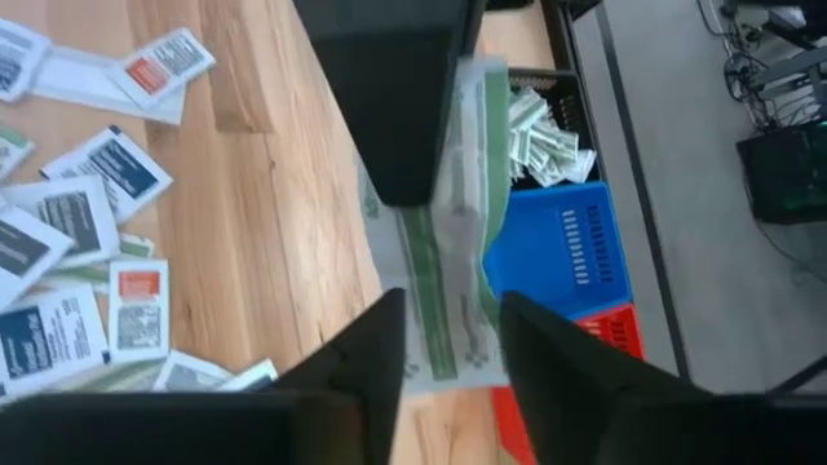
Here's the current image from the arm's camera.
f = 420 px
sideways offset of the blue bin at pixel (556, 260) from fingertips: Right: 13.3 cm
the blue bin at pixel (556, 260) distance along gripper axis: 29.3 cm
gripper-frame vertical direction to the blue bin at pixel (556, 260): Down
